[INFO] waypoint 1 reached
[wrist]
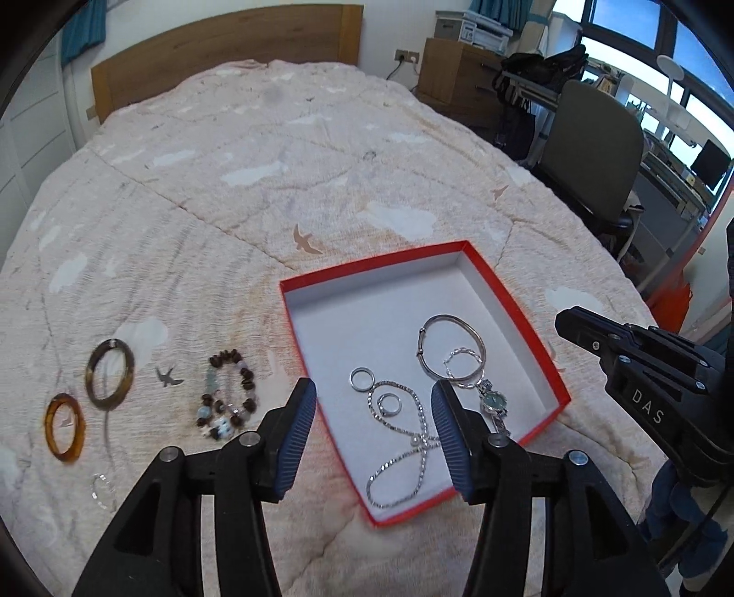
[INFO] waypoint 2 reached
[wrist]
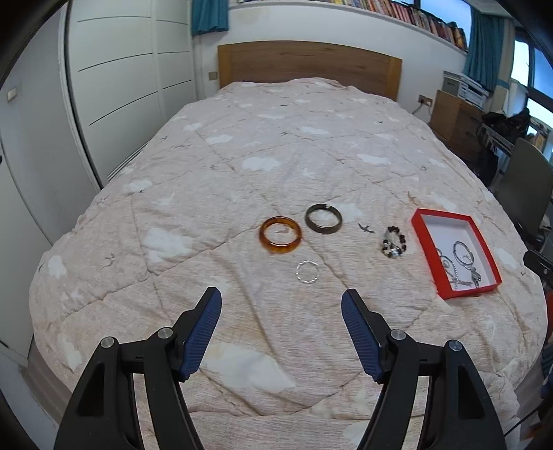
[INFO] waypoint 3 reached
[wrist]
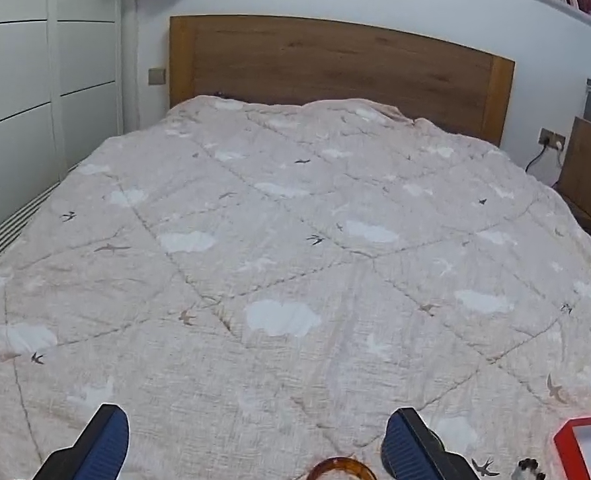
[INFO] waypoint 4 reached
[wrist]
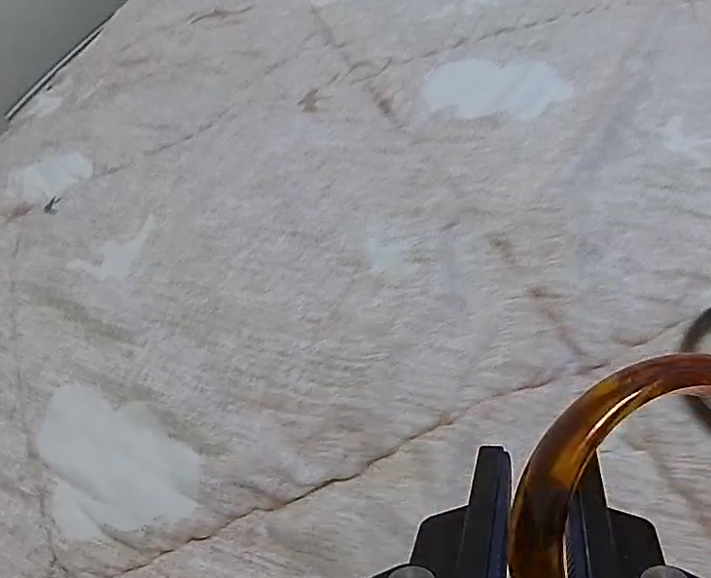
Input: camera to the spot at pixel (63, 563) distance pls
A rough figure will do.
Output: 25 cm, roughly.
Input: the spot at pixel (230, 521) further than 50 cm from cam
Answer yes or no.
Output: no
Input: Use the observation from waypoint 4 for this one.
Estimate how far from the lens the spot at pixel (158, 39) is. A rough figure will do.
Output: 58 cm or so.
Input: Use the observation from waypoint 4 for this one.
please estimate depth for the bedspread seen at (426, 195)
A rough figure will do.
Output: Estimated at 33 cm.
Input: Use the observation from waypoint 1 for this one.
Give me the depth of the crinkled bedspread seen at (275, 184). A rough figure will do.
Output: About 39 cm.
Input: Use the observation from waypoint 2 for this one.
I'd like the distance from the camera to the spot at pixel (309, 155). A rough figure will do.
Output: The camera is 60 cm from the spot at pixel (309, 155).
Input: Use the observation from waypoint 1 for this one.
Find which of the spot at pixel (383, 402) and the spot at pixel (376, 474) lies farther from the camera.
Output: The spot at pixel (383, 402), I'd say.
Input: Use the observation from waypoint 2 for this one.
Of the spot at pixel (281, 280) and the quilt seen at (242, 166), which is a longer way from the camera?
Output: Farther: the quilt seen at (242, 166)
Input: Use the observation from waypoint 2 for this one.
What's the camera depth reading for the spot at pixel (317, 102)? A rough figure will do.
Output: The depth is 106 cm.
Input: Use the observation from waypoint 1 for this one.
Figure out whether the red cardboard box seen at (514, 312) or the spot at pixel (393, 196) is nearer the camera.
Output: The red cardboard box seen at (514, 312) sits closer.
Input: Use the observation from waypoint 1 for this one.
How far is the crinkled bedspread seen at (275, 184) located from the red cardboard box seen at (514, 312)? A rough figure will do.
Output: Roughly 37 cm in a straight line.
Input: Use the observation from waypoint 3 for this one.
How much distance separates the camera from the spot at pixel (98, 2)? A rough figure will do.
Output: Roughly 137 cm from the viewpoint.
